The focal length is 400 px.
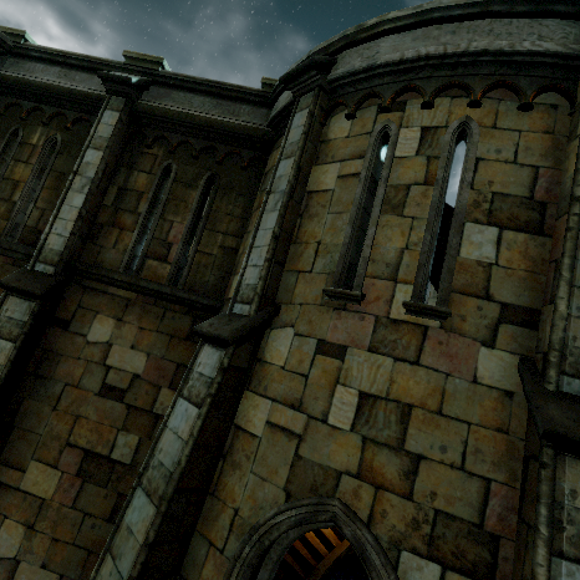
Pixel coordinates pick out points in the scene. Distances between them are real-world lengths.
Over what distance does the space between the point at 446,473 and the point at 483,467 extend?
0.36 metres

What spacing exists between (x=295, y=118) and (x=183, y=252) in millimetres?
3324

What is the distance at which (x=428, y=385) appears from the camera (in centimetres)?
438

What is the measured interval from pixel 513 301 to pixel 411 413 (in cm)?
166

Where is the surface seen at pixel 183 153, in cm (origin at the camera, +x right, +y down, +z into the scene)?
(-225, -289, 818)

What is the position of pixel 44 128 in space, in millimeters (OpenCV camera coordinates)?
(-5433, -3572, 8494)

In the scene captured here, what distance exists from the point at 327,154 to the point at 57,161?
6071 millimetres

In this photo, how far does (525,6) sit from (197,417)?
6566mm

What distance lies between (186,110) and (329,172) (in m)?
4.14

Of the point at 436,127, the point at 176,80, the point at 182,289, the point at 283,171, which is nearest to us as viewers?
the point at 436,127

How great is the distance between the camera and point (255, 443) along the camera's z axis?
507cm

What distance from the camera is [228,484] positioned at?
201 inches

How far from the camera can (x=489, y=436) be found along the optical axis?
4141 mm

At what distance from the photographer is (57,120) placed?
8.51 metres

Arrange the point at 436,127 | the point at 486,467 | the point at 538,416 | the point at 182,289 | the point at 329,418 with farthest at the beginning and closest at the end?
the point at 182,289, the point at 436,127, the point at 329,418, the point at 486,467, the point at 538,416

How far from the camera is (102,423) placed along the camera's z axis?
7.00 meters

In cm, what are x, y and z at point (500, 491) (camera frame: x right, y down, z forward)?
(202, 191, 400)

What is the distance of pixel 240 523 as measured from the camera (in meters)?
4.77

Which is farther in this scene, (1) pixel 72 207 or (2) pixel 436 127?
(1) pixel 72 207

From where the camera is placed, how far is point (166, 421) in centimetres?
555

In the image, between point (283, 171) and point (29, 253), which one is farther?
point (29, 253)

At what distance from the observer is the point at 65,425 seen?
7.01 meters

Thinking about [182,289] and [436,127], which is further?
[182,289]
